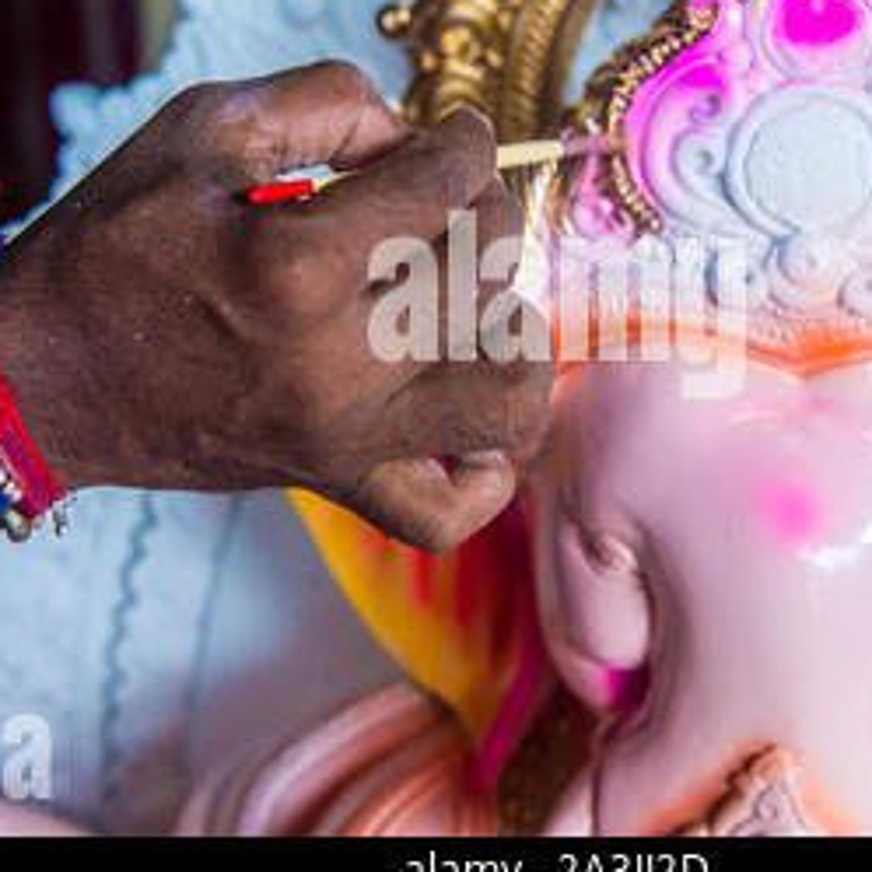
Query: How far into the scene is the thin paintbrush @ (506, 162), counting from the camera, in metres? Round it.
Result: 0.51
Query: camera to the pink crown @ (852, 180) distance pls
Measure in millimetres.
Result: 540
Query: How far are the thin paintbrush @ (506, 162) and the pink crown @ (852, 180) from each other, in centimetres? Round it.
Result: 8
